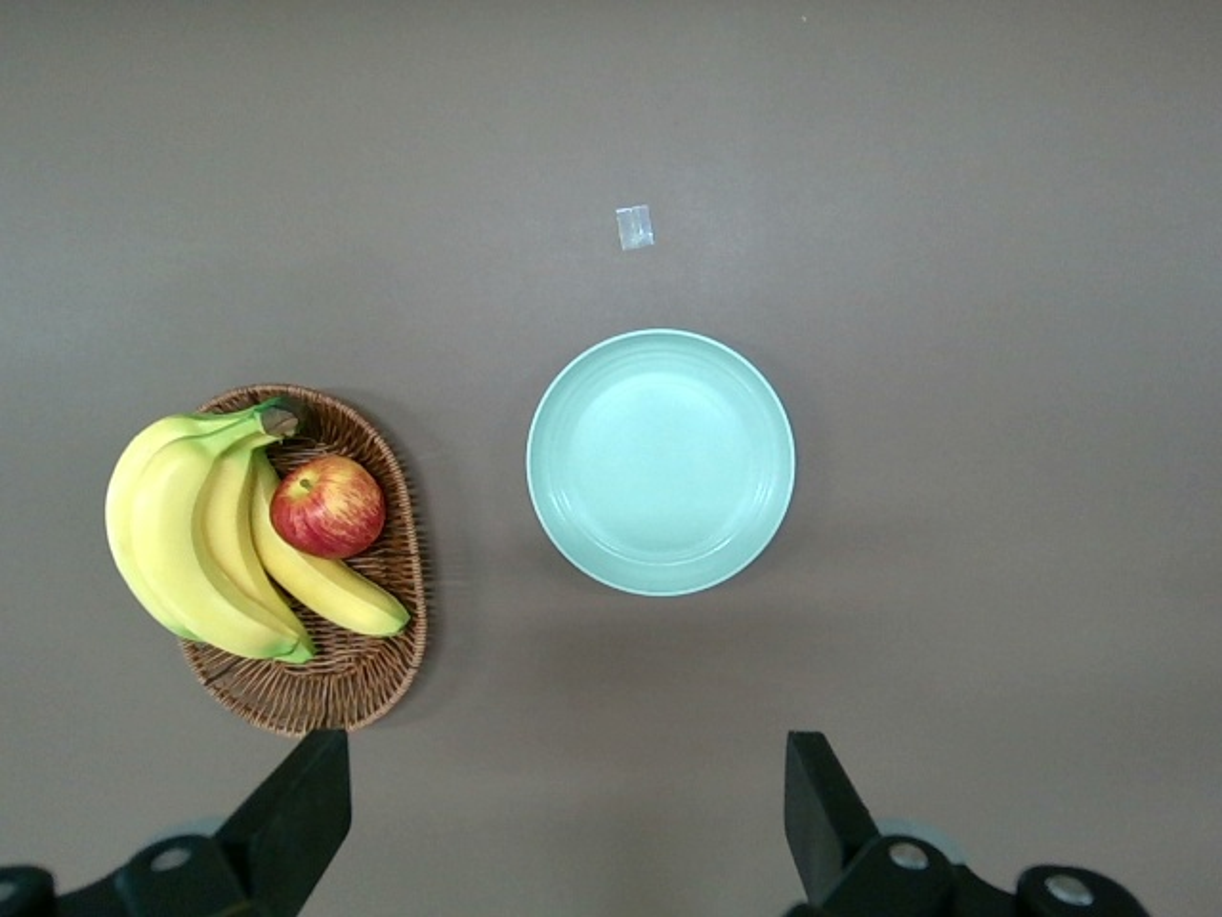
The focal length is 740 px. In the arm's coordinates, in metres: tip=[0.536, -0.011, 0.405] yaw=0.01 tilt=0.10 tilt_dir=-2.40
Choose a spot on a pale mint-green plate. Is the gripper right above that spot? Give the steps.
Pale mint-green plate: at (659, 447)
Where the gripper would land: (644, 464)
Error right in the image ≈ 0.011 m
Error up in the image ≈ 0.012 m
Image right, in the arm's axes = (cos(yaw), sin(yaw)) = (cos(0.01), sin(0.01)) = (1.000, 0.010)
Image up, in the arm's axes = (-sin(yaw), cos(yaw)) = (-0.010, 1.000)
Move = error right * image right + error up * image up = 0.011 * (1.000, 0.010) + 0.012 * (-0.010, 1.000) = (0.011, 0.012) m
Target = tip + move = (0.536, -0.011) + (0.011, 0.012) = (0.547, 0.001) m
Length of the move = sqrt(0.011^2 + 0.012^2) = 0.016 m
Lined up (within 0.02 m)? 0.016 < 0.02, so yes
